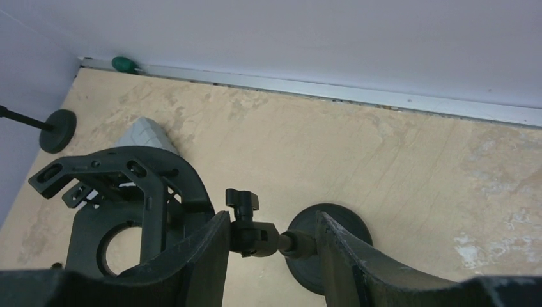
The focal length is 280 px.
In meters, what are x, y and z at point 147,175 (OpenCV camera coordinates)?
(-0.068, 0.010, 0.146)

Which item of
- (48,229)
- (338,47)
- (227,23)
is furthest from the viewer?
(48,229)

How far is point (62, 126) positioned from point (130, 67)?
0.204 m

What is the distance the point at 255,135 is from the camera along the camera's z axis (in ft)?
1.374

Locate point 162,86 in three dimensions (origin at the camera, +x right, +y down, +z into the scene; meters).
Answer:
(-0.215, -0.134, 0.520)

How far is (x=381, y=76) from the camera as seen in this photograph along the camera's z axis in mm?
359

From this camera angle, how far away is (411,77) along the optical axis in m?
0.343

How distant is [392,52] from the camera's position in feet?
1.075

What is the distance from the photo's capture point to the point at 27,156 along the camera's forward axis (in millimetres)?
654

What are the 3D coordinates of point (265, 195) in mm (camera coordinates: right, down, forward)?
(-15, 54, 392)

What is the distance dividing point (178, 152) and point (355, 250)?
16.85 inches

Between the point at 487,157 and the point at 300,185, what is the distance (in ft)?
0.706

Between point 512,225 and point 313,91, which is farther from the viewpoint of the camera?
point 313,91

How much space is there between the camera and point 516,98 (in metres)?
0.305

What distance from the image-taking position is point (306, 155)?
1.251 feet

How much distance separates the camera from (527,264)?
10.62 inches

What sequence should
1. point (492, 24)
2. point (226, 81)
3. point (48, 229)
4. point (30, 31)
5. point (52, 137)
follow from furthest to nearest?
point (30, 31)
point (52, 137)
point (48, 229)
point (226, 81)
point (492, 24)

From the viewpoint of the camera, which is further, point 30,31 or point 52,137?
point 30,31

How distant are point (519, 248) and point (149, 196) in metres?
0.343

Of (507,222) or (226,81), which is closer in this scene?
(507,222)

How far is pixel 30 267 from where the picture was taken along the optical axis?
558mm

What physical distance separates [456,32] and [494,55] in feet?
0.158

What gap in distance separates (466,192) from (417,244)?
0.257ft
